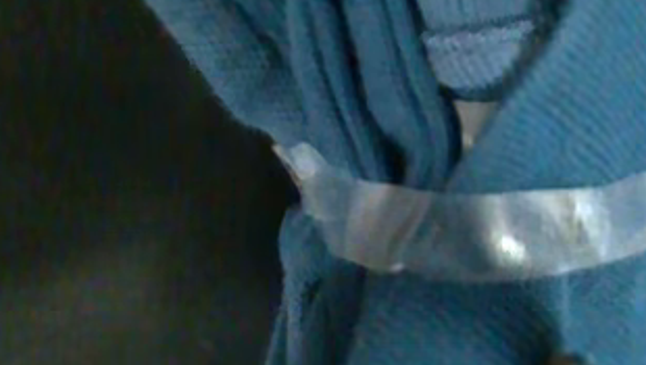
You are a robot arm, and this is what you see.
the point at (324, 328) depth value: 4 inches.
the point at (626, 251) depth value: 4 inches.
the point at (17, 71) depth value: 5 inches.
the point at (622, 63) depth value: 3 inches.
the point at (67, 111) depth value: 5 inches.
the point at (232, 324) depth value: 5 inches.
